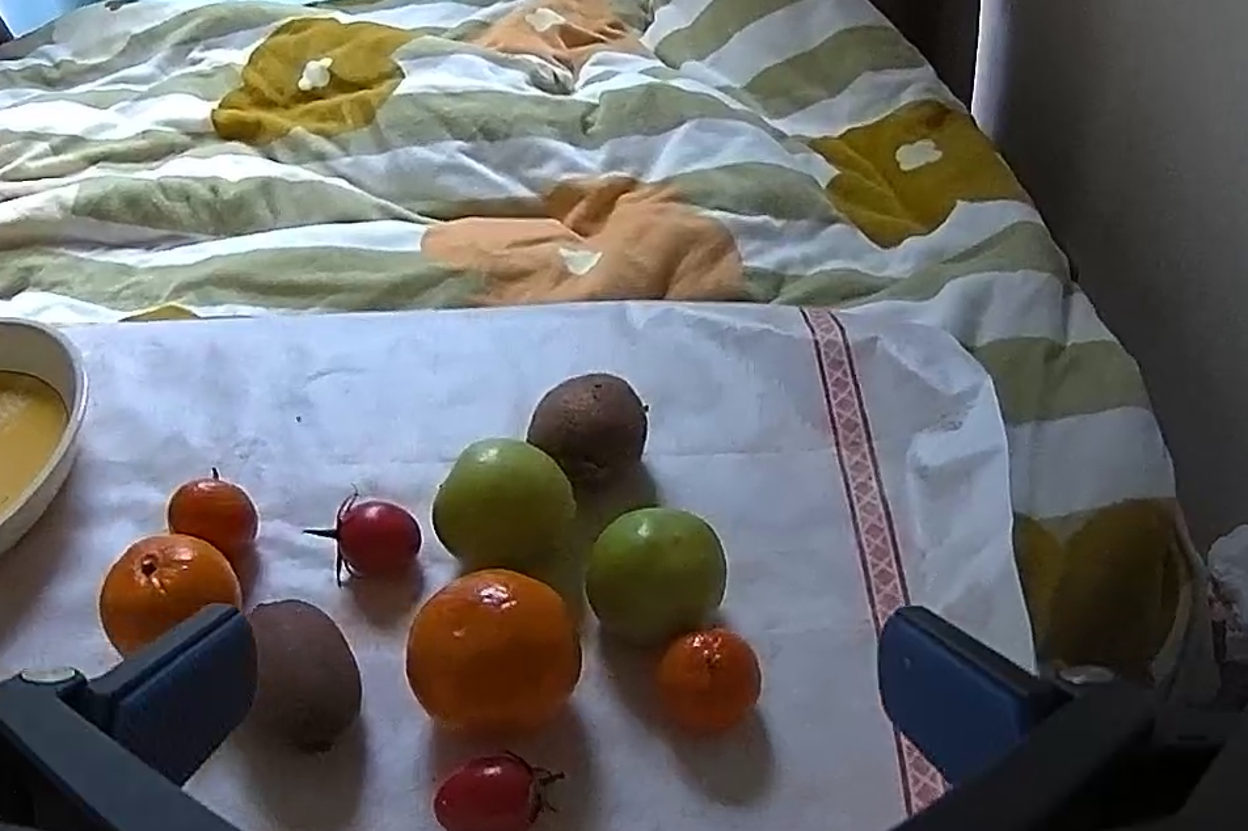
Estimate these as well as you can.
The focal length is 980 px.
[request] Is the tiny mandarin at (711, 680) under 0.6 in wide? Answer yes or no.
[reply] No
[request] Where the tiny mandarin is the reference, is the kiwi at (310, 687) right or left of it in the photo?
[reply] left
